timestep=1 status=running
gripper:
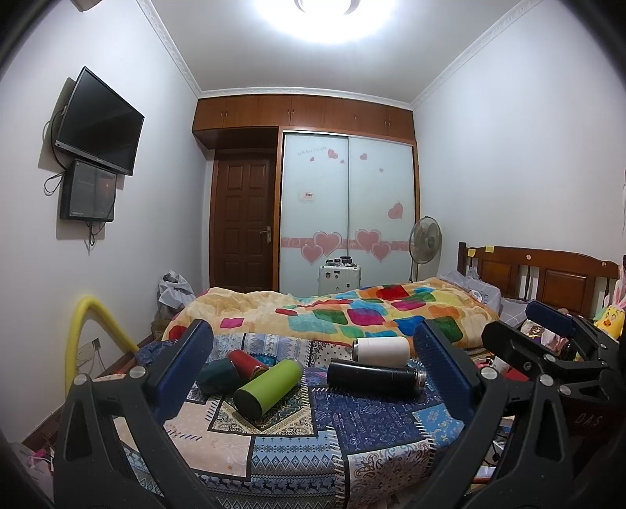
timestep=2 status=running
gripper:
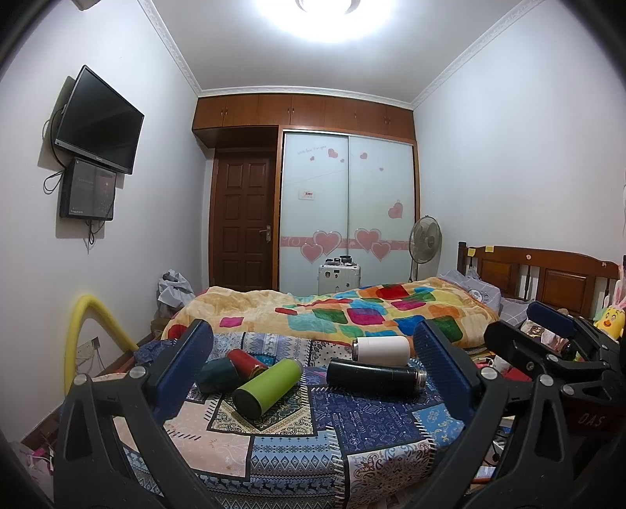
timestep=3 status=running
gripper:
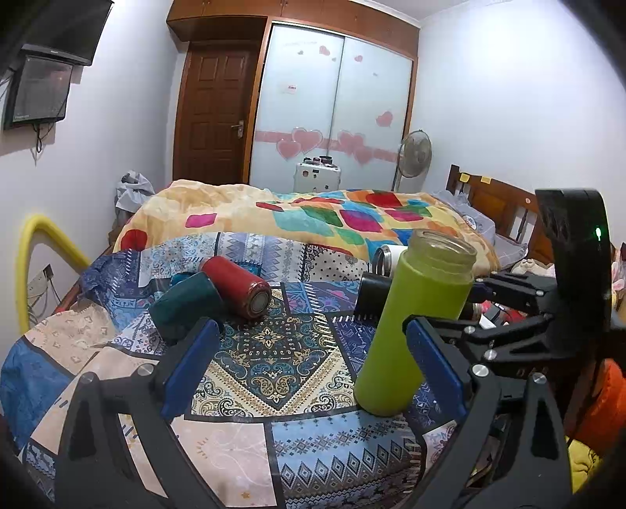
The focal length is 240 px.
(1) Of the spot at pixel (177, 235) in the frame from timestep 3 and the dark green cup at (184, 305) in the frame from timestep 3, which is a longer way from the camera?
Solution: The spot at pixel (177, 235) in the frame from timestep 3
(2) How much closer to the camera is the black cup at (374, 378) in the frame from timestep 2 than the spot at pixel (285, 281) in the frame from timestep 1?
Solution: 2.02 m
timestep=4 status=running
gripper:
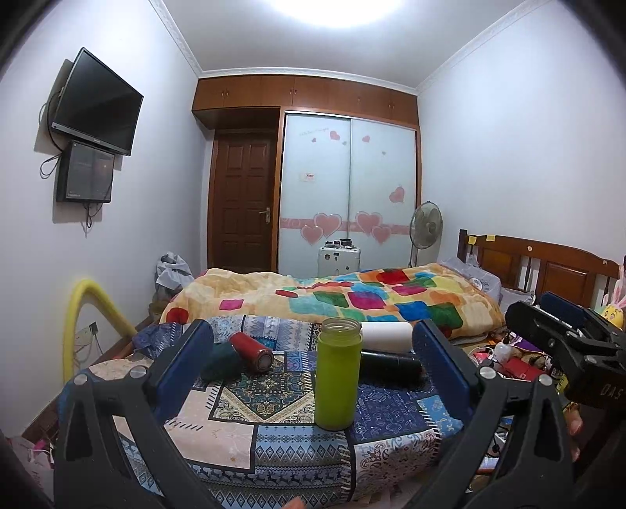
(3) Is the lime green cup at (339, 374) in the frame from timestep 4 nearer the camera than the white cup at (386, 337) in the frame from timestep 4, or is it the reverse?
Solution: The lime green cup
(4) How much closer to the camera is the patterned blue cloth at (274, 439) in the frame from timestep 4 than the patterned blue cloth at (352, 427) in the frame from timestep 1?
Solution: 0.05 m
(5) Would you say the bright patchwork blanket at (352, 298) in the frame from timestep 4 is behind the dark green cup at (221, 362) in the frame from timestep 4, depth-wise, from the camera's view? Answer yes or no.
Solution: Yes
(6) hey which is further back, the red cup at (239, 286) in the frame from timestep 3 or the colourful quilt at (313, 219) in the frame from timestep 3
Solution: The colourful quilt
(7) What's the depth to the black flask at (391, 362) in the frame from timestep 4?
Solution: About 0.42 m
